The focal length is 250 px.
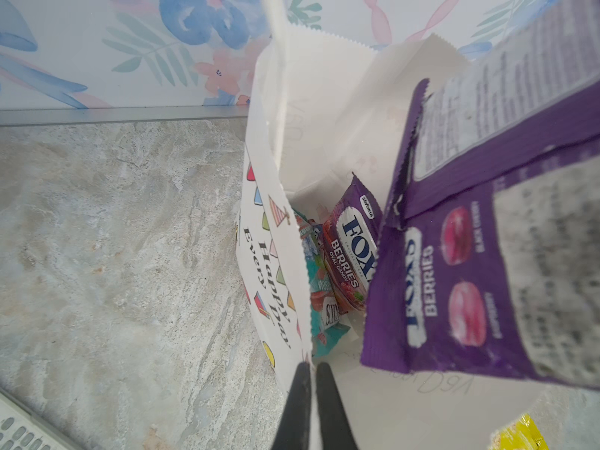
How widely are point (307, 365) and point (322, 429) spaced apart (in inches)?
0.94

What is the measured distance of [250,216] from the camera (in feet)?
0.483

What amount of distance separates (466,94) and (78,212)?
41.9 centimetres

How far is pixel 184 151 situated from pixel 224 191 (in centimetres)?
8.2

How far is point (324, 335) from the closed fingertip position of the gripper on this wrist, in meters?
0.164

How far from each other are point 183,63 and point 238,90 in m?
0.086

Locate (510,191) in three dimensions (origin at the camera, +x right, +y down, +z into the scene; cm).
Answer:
(5.9, -0.9, 6.7)

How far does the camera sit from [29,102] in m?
0.375

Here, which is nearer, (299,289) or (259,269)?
(299,289)

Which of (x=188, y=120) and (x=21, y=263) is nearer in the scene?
(x=21, y=263)

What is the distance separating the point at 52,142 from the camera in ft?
1.173

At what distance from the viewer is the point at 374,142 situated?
0.208m

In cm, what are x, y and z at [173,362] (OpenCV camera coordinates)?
(-14.6, 15.1, 30.3)

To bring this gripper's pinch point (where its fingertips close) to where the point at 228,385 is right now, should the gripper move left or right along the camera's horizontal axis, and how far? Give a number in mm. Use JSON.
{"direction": "left", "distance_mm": 90}

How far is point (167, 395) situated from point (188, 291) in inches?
4.23

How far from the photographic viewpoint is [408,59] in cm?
15.1

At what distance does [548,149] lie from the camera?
0.198 feet

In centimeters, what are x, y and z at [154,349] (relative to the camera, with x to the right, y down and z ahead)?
(-16.8, 13.6, 30.4)

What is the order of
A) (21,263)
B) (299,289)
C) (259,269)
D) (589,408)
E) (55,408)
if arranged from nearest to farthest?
(299,289) < (259,269) < (55,408) < (21,263) < (589,408)

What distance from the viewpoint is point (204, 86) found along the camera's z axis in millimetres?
410

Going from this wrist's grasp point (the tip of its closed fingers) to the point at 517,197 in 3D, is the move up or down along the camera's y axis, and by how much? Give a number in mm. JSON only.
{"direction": "up", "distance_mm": 60}

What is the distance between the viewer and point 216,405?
0.297m

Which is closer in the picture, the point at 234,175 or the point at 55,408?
the point at 55,408

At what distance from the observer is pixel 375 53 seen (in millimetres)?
131

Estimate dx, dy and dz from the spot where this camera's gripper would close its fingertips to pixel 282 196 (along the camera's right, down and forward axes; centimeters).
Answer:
(-1.2, -6.3, 0.2)

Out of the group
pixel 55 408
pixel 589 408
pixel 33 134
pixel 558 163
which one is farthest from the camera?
pixel 589 408
